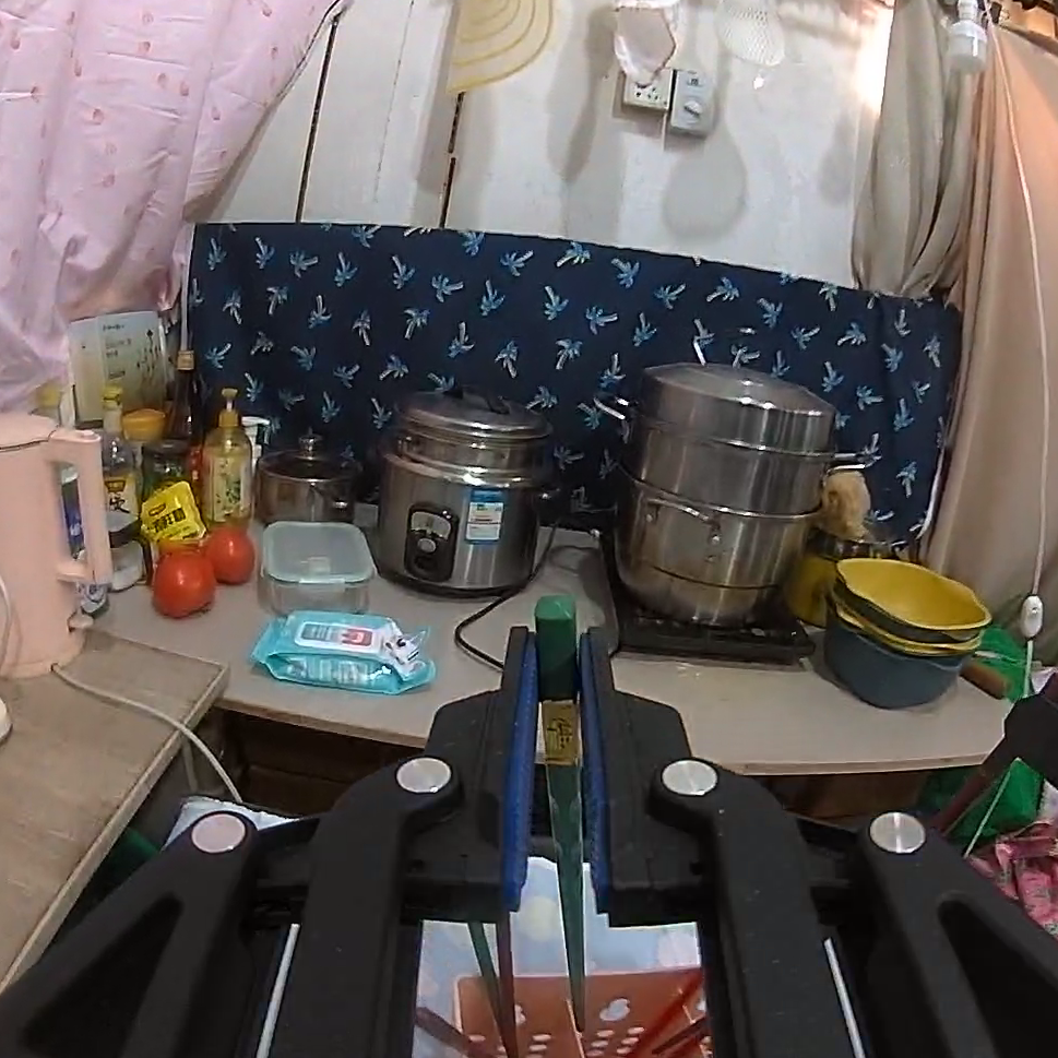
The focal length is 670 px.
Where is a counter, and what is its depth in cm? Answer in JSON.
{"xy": [729, 723], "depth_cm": 72.4}
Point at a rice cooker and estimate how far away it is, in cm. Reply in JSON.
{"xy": [464, 492], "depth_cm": 88.4}
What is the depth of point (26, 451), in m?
0.47
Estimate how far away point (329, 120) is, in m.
1.11
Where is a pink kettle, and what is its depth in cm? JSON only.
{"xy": [26, 548], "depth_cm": 48.7}
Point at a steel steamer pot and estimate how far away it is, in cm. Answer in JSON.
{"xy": [724, 492], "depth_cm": 81.7}
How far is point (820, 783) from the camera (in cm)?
80.3
